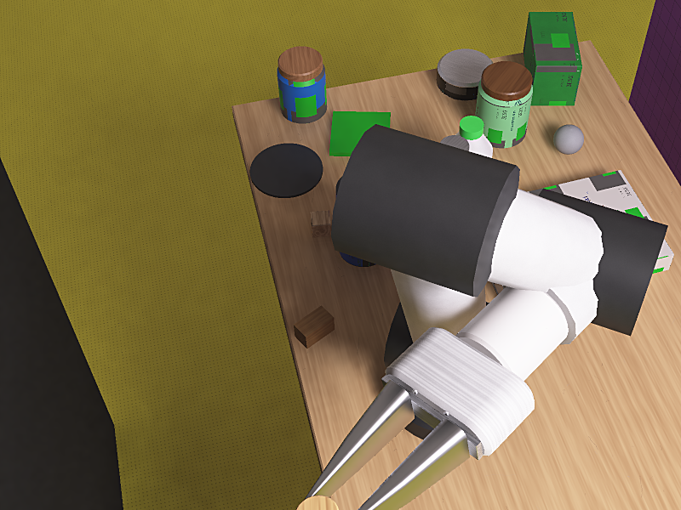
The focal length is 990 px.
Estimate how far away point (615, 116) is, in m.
1.445
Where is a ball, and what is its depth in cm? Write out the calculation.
Pixel: (569, 139)
Edge pixels: (553, 139), (583, 139)
Size in the image = 583 - 553 = 30 px
True size ~ 4.0 cm
Distance from the camera = focal length * true size / size in the image = 990 * 4.0 / 30 = 132.0 cm
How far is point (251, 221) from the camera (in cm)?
244.8
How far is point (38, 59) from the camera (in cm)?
285.4
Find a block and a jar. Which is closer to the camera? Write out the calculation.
Block: at (314, 326), depth ~ 119.8 cm
Jar: at (301, 85), depth ~ 139.0 cm
Comparison: 119.8 < 139.0
Closer: block
